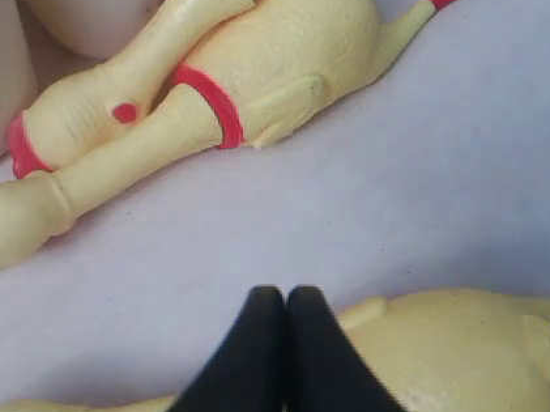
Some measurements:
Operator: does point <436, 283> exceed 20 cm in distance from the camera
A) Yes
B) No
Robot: A
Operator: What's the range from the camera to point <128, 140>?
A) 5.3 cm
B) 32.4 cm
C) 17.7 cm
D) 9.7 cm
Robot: B
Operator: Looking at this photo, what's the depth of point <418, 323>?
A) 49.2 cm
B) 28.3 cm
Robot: B
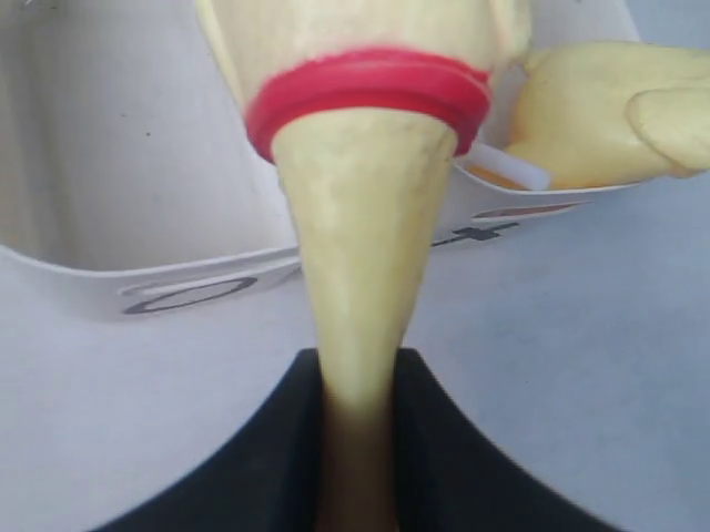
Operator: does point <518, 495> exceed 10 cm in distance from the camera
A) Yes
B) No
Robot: B
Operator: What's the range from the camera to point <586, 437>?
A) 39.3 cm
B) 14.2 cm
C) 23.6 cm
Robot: A
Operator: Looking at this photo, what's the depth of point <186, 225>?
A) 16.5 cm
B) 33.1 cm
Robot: B
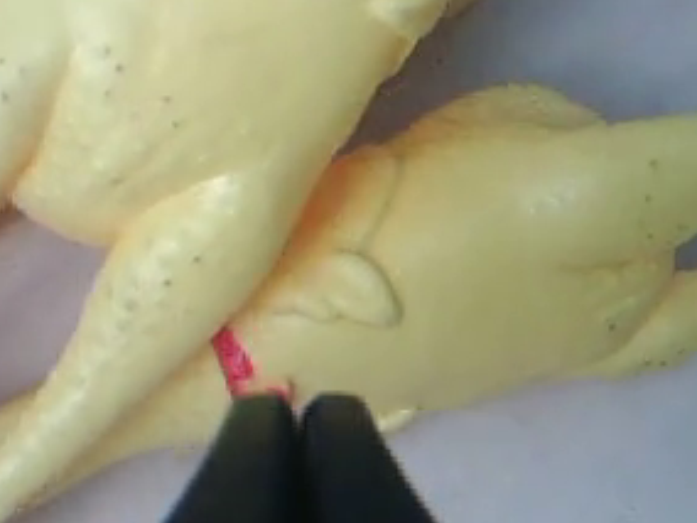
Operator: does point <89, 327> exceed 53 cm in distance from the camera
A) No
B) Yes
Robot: A
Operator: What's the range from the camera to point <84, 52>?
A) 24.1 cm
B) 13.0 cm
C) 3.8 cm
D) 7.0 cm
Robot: A
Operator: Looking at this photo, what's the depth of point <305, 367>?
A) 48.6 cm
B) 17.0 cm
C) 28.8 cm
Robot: C
